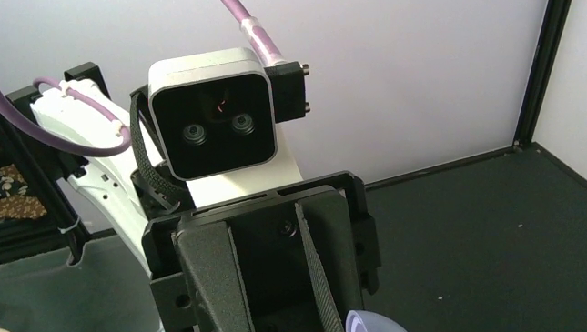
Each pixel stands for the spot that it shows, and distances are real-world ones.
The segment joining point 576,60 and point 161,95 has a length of 34.6 inches.
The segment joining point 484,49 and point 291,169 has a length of 29.4 inches.
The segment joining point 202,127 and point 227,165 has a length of 0.7 inches.
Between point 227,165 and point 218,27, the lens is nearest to point 227,165.
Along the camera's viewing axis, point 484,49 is 30.6 inches out.
